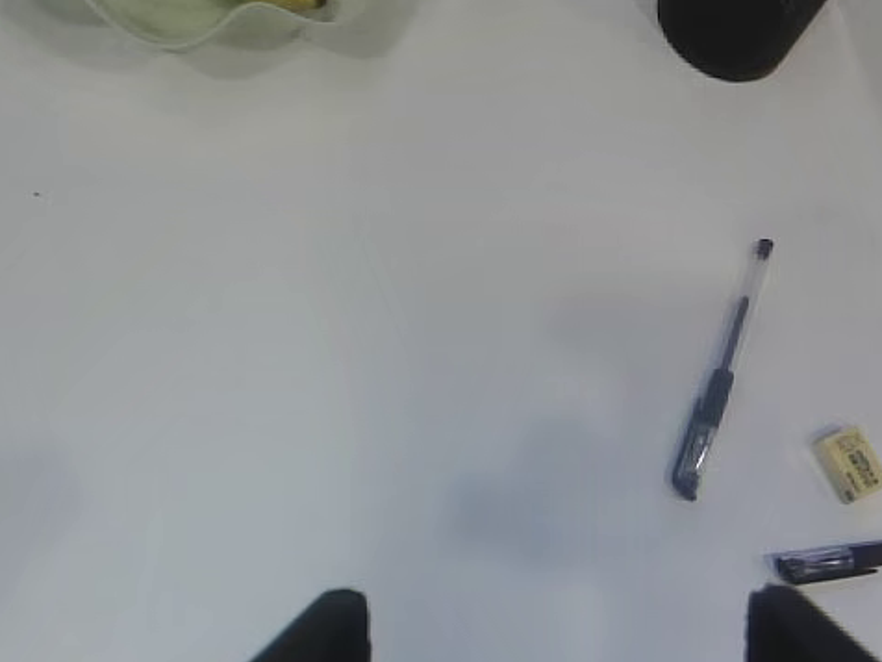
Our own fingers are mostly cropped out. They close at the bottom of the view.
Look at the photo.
### how far left or right do the fingers have to go to be in line with the pens seen at (x=714, y=379)
I need it in centimetres. No need to be exact. Return JSON. Use signs: + is right.
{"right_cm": 8}

### Tell me whether the jaws would still fall short of the pens seen at (x=714, y=379) once pushed 69 centimeters along their axis. Return JSON.
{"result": false}

